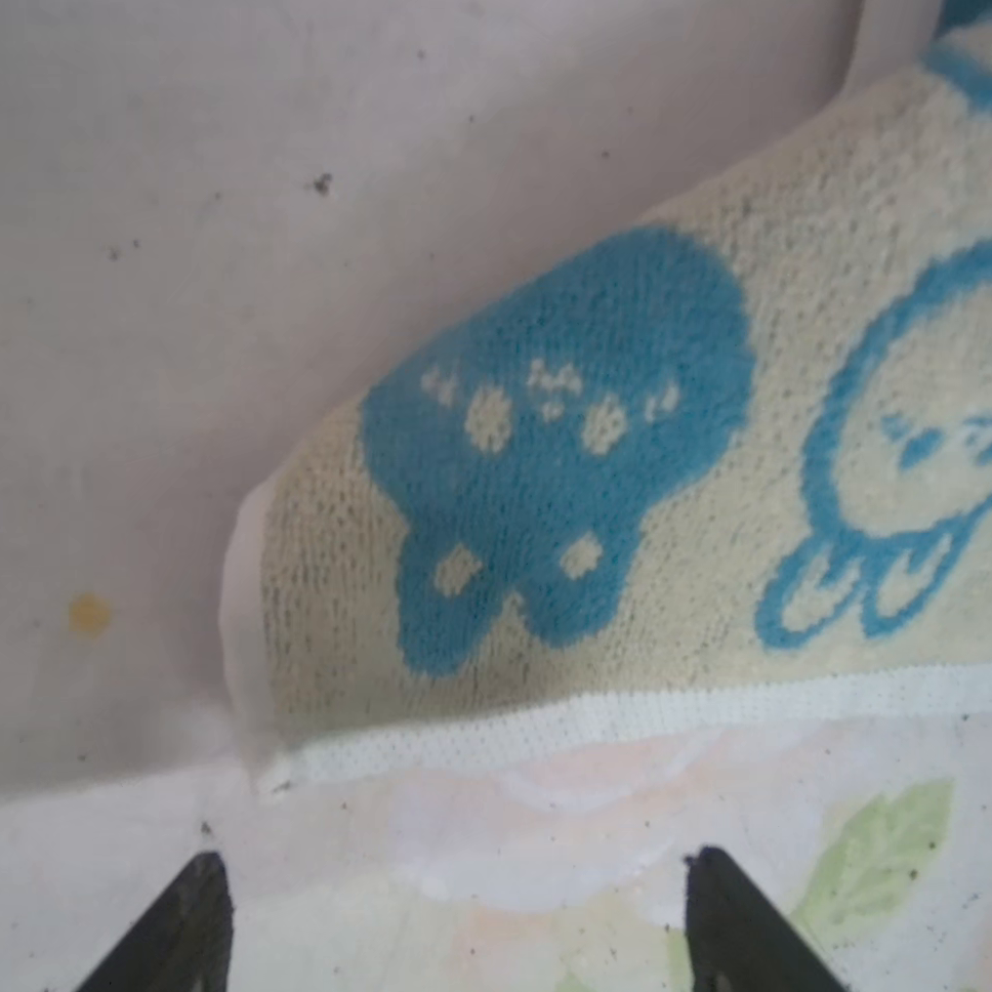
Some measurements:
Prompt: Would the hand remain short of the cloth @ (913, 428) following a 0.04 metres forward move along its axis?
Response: nope

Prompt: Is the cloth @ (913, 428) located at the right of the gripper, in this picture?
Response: yep

